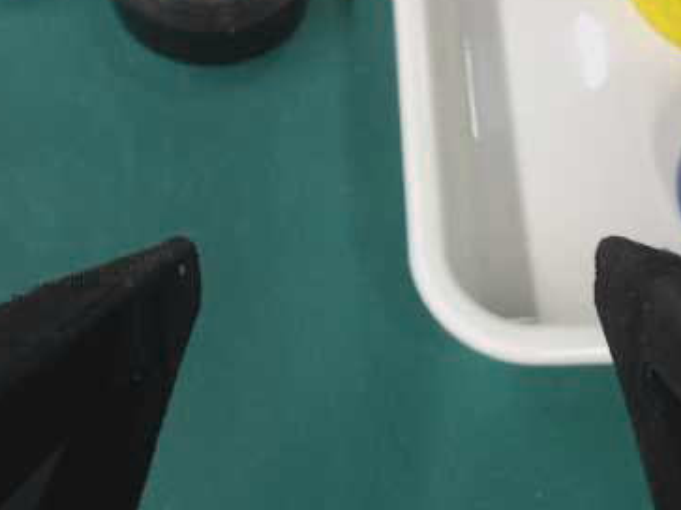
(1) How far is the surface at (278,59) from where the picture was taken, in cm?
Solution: 39.2 cm
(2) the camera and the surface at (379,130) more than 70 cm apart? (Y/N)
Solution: N
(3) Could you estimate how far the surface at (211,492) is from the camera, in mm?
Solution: 327 mm
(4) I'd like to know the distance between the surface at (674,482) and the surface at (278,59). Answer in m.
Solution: 0.285 m
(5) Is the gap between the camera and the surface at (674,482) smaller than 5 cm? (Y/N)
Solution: N
